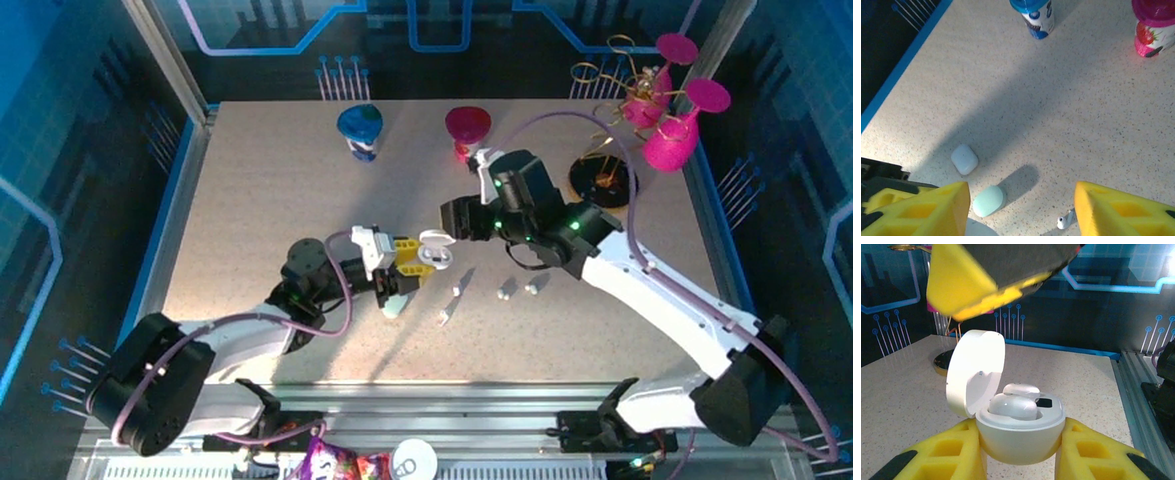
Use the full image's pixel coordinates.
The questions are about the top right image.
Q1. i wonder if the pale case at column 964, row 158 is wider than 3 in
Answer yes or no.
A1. No.

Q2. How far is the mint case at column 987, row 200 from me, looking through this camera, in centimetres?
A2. Its depth is about 32.1 cm.

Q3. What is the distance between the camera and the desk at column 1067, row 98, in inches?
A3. Approximately 14.6 in.

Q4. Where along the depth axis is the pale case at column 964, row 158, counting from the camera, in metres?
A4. About 0.374 m.

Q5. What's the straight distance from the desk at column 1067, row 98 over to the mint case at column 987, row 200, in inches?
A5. Straight line: 9.2 in.

